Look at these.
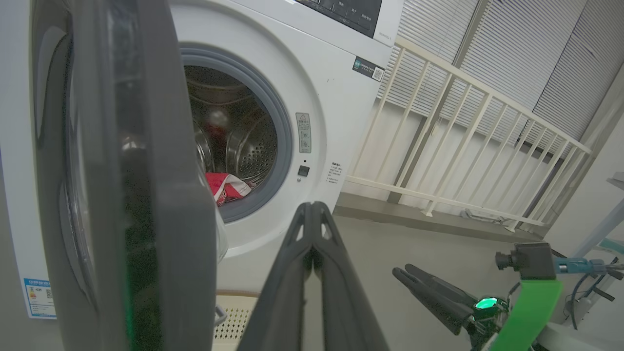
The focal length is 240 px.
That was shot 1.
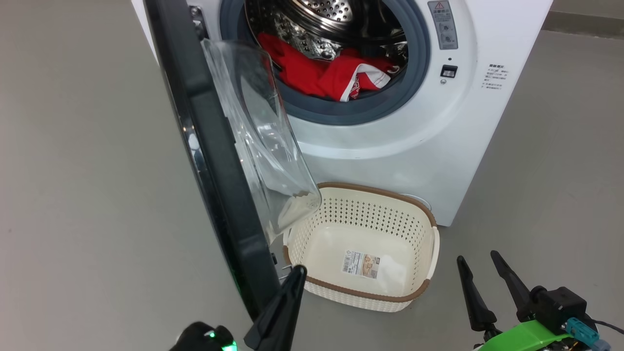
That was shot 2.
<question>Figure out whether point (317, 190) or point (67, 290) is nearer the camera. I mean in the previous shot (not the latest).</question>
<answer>Point (67, 290).</answer>
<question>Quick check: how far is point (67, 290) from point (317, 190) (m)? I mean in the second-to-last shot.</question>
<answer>0.416 m.</answer>
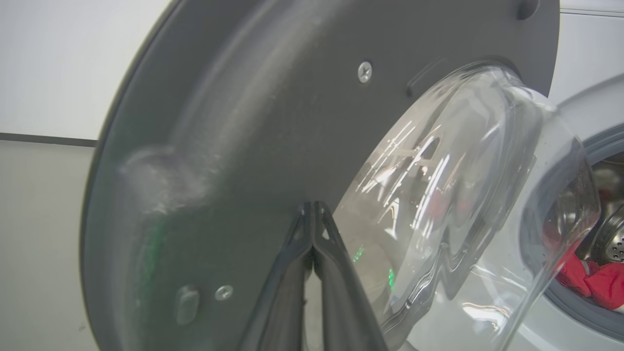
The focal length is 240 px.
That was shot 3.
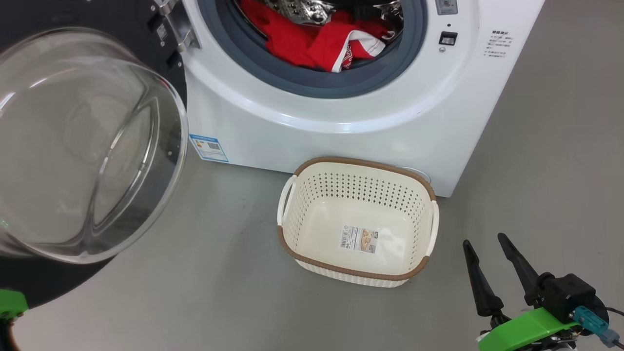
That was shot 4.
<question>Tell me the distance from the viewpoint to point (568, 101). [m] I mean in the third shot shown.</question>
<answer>0.316 m.</answer>
